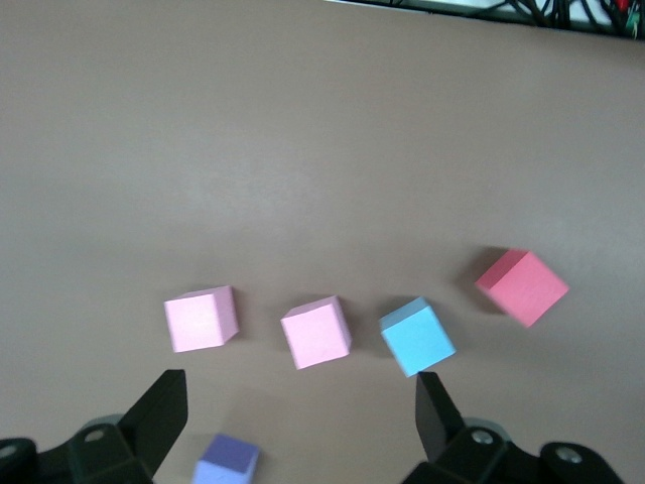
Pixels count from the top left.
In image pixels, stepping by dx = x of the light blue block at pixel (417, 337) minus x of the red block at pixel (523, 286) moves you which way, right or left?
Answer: left
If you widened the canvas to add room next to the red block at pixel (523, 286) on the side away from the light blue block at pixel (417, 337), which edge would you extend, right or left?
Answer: right
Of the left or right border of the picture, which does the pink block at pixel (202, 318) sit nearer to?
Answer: left
